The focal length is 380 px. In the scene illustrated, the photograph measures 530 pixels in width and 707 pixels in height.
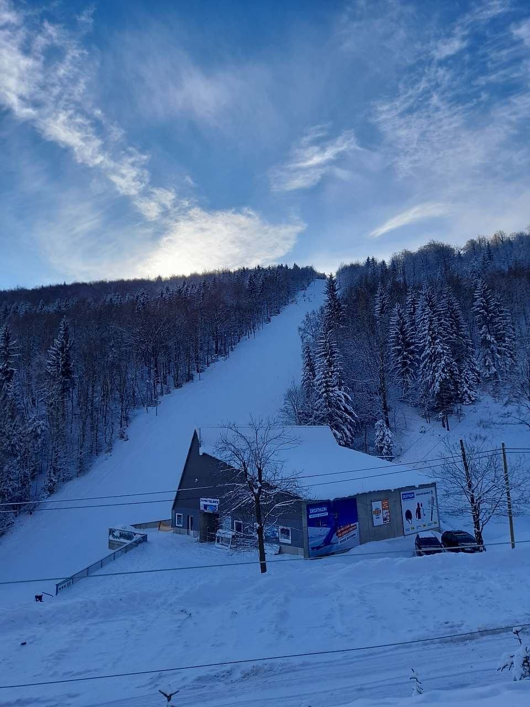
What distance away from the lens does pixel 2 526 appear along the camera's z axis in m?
34.6

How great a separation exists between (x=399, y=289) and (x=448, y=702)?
7964 centimetres

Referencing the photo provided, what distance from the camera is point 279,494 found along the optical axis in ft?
74.3

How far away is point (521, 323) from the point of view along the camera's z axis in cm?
6938

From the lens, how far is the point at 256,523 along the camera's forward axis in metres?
19.0

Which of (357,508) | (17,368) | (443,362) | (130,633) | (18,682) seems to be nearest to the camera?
(18,682)

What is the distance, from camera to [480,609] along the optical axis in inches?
400

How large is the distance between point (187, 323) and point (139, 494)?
37943mm

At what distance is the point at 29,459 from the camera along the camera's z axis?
41.5m

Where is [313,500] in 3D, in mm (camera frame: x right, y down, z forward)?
(2730, 8284, 21750)

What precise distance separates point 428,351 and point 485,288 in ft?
53.9

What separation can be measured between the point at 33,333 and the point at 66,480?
33386mm

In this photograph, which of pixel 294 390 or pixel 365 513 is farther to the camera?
pixel 294 390

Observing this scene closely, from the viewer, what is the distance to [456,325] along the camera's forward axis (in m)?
50.8

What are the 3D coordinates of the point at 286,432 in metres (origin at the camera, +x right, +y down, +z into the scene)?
(1.68, 6.07, 29.70)

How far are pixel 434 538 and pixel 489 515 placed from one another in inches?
125

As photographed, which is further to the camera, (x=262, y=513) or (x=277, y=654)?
(x=262, y=513)

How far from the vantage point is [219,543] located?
81.6ft

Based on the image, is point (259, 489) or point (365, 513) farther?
point (365, 513)

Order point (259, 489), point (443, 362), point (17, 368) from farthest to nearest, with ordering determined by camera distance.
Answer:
point (17, 368) > point (443, 362) > point (259, 489)

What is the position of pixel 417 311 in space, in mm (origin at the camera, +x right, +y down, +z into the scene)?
(21482, -5866, 54156)

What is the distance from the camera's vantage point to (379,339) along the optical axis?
160 feet

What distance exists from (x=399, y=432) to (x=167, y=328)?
41692mm
